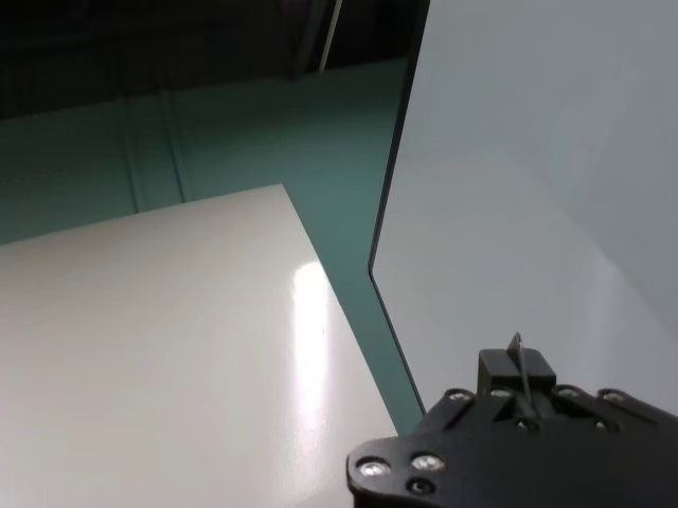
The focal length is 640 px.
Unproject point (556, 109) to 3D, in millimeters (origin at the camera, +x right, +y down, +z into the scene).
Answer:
(138, -102, 428)

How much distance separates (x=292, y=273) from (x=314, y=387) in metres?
0.358

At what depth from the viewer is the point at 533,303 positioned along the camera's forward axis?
51.0cm

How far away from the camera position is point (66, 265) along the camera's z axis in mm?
1603

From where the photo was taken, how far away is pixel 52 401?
1.315 metres

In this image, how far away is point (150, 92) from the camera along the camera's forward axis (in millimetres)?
2120

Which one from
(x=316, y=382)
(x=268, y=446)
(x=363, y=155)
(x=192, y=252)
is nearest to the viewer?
(x=268, y=446)

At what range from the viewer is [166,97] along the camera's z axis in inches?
83.74

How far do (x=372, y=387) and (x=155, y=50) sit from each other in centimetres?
130.9

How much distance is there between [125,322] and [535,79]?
124.3 cm

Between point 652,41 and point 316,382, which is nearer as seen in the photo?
point 652,41

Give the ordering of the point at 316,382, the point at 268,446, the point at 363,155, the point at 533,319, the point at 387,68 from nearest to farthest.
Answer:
the point at 533,319, the point at 268,446, the point at 316,382, the point at 363,155, the point at 387,68

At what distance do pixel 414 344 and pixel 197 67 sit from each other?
62.41 inches

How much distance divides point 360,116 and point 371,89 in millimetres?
145

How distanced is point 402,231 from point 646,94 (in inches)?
17.83

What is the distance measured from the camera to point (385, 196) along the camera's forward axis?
0.822 m

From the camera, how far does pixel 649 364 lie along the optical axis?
390 mm

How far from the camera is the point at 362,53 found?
7.623ft

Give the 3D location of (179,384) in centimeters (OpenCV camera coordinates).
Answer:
(-35.6, 25.7, 135.6)

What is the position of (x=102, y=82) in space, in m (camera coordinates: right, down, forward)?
(-0.772, -0.566, 2.027)

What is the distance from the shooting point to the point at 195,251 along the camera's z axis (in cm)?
166.9

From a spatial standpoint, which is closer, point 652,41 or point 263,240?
point 652,41

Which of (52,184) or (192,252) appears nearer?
(192,252)
